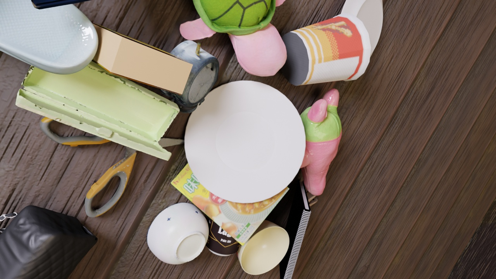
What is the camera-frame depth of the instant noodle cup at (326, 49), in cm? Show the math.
Edges: (286, 48), (371, 48)
Actual size across the view ≈ 15.4 cm
Size in the image = 371 - 286 = 85 px
Focal length ≈ 360 px
Depth = focal length * actual size / size in the image = 360 * 15.4 / 85 = 65.2 cm
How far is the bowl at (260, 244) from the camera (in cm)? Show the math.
Edges: (284, 228), (244, 271)
Actual size across the view ≈ 12.6 cm
Size in the image = sqrt((284 - 244)^2 + (271 - 228)^2) = 59 px
Depth = focal length * actual size / size in the image = 360 * 12.6 / 59 = 76.9 cm
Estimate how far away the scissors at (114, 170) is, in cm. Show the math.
Edges: (40, 121), (181, 144)
Actual size across the view ≈ 21.3 cm
Size in the image = sqrt((181 - 40)^2 + (144 - 121)^2) = 143 px
Depth = focal length * actual size / size in the image = 360 * 21.3 / 143 = 53.6 cm
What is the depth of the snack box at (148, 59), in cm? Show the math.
Edges: (98, 46), (187, 81)
Actual size across the view ≈ 11.9 cm
Size in the image = sqrt((187 - 98)^2 + (81 - 46)^2) = 96 px
Depth = focal length * actual size / size in the image = 360 * 11.9 / 96 = 44.6 cm
